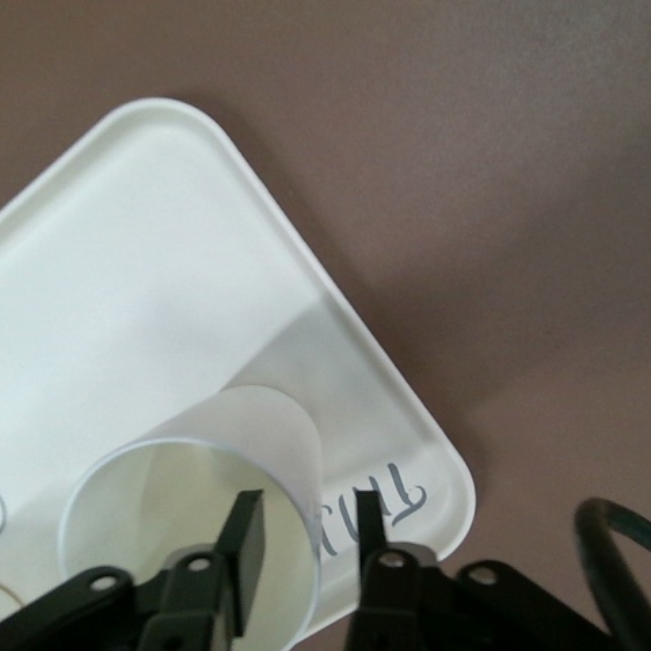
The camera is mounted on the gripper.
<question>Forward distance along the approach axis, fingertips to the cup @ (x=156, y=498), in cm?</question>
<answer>Around 2.4 centimetres</answer>
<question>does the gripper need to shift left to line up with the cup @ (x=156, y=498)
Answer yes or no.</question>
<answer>Yes</answer>
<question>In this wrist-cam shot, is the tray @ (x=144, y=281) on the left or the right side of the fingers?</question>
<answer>Left</answer>
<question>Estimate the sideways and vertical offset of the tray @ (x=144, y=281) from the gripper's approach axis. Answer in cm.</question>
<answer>7.1 centimetres left / 7.2 centimetres up</answer>
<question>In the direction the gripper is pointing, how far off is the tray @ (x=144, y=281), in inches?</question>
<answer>Around 2.5 inches</answer>
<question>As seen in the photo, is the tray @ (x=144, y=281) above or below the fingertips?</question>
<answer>Above</answer>
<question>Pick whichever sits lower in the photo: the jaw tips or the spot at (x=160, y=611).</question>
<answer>The spot at (x=160, y=611)</answer>
